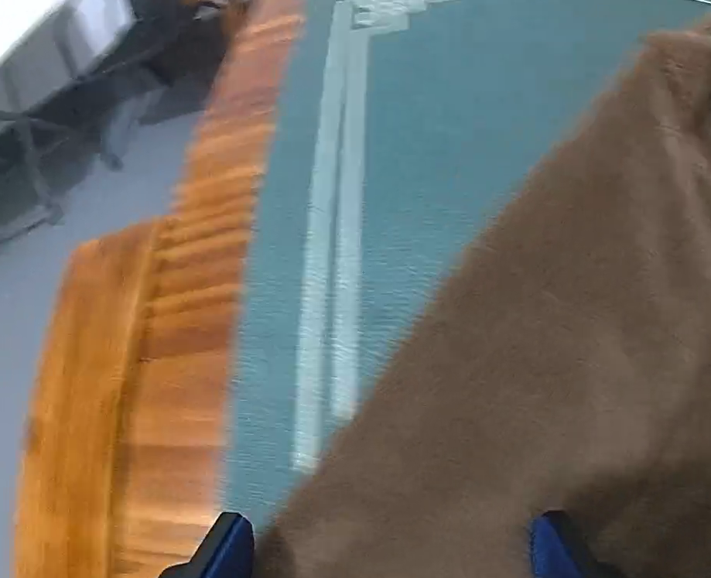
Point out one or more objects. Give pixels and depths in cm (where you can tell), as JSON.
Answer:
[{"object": "green mat", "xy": [399, 124], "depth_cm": 20.6}, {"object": "chair", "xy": [143, 15]}, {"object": "brown fleece garment", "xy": [709, 332], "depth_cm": 10.6}]

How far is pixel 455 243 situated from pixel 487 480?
8.7 centimetres

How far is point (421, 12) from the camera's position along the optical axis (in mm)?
264

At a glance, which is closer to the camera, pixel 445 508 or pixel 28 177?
pixel 445 508

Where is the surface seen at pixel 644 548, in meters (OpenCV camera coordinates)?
(0.069, 0.058, 0.085)

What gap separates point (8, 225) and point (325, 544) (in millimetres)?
2291

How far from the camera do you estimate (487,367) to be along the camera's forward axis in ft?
0.387

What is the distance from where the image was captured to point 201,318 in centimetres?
17.9

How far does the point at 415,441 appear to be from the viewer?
114 mm

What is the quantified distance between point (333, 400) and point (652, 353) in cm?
9.6

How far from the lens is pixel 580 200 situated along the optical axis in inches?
5.27

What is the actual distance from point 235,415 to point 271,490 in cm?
3.0

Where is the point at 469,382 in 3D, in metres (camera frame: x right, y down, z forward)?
(0.029, 0.023, 0.117)

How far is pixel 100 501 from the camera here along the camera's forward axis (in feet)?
1.603

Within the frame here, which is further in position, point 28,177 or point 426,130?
point 28,177

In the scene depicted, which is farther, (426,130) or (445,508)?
(426,130)

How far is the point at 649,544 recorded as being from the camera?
85mm

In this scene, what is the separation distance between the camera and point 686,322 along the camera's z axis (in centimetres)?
10.9
